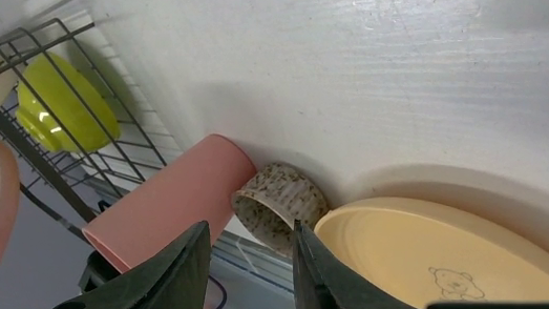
Q: Would shoving the pink cup rightward bring it closer to the middle of the picture?
A: Yes.
Q: To tow the pink cup closer to the centre of the photo, which side of it should the rope be tied to, right or left?
A: Right.
